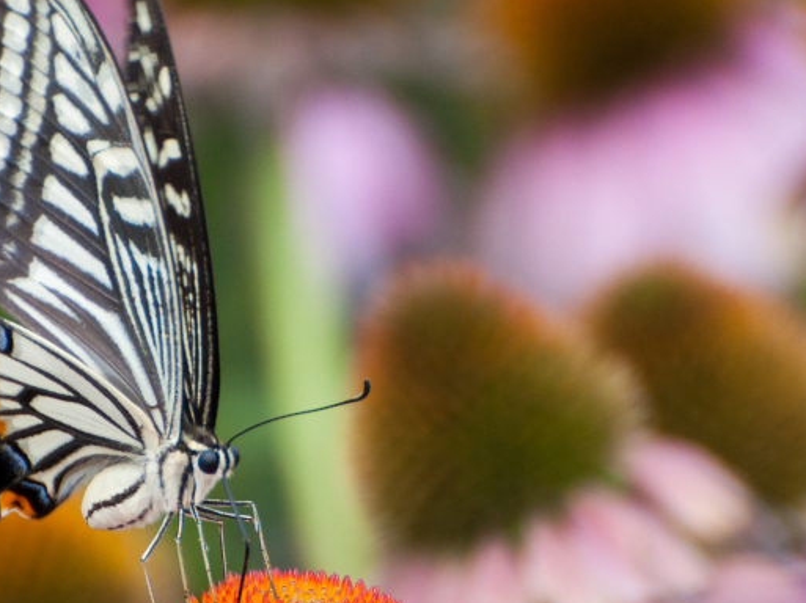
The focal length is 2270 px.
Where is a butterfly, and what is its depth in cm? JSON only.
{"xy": [71, 275], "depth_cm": 19.8}
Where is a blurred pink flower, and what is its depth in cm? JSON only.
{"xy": [673, 171], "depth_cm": 33.3}
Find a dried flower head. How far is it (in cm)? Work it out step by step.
Pixel: (478, 409)
Opposite edges: (355, 366), (619, 440)
Span in pixels = √((619 − 355)² + (440 − 366)²) = 274 px
True span ≈ 2.8 cm
Distance = focal length × true span / span in pixels = 2270 × 2.8 / 274 = 23.2 cm
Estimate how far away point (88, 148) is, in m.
0.198
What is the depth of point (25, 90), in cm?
19.7
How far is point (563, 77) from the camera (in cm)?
34.6
